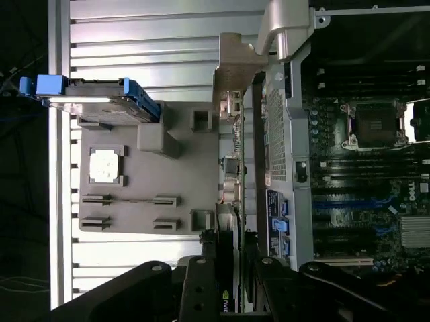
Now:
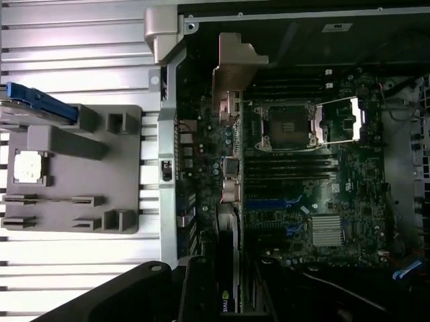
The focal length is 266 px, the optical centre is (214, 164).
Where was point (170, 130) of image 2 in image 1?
[304, 129]
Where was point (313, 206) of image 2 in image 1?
[401, 206]
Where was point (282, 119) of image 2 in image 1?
[369, 117]
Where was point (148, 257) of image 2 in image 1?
hidden
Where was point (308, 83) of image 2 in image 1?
[395, 80]
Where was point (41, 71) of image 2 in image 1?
[111, 66]
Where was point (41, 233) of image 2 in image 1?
[114, 234]
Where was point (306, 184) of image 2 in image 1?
[393, 184]
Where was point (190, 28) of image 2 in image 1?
[320, 22]
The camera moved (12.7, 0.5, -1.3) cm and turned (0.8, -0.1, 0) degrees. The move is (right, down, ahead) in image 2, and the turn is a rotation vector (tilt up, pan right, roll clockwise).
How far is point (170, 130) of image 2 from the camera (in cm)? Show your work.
In image 1: (304, 129)
Lens distortion: small
Corrected for the turn = (304, 129) rotated by (-0.8, 0.1, 0) degrees = (304, 133)
Parallax in x = 304 - 170 = 134 px
Pixels from centre = 304 - 214 = 90 px
Depth = (focal length * move right - pixels from centre * move ahead) / parallax = (266 * 12.7 - 90 * (-1.3)) / 134 = (3378.2 - (-117)) / 134 = 3495.2 / 134 = 26.1 cm
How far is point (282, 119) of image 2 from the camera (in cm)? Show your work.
In image 1: (369, 117)
Lens distortion: small
Corrected for the turn = (369, 117) rotated by (-0.8, 0.1, 0) degrees = (369, 121)
Parallax in x = 369 - 282 = 87 px
Pixels from centre = 369 - 214 = 155 px
Depth = (focal length * move right - pixels from centre * move ahead) / parallax = (266 * 12.7 - 155 * (-1.3)) / 87 = (3378.2 - (-201.5)) / 87 = 3579.7 / 87 = 41.1 cm
